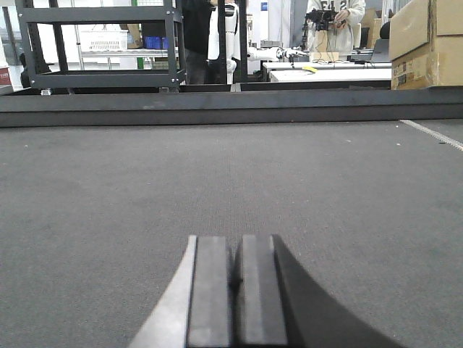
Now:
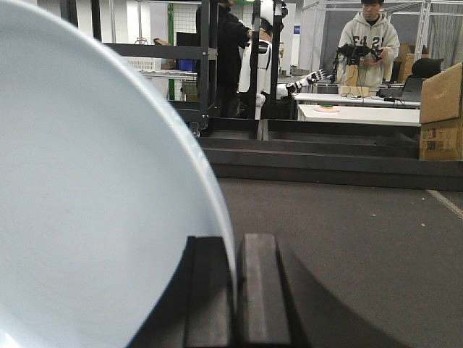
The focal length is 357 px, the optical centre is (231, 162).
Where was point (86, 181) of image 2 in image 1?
out of view
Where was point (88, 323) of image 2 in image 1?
out of view
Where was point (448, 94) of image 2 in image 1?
[416, 22]
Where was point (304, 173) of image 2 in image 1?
[277, 113]
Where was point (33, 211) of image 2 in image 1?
out of view
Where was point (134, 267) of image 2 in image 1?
out of view
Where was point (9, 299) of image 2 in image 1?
out of view
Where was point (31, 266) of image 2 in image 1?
out of view
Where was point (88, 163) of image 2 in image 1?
out of view
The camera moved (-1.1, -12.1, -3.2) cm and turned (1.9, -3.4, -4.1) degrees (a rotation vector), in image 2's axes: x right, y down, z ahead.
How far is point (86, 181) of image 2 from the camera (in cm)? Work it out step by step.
In image 1: out of view, so can't triangulate
Depth by eye: about 14.3 cm
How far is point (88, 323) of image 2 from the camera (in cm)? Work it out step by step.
In image 1: out of view, so can't triangulate
Depth by eye: about 15.3 cm
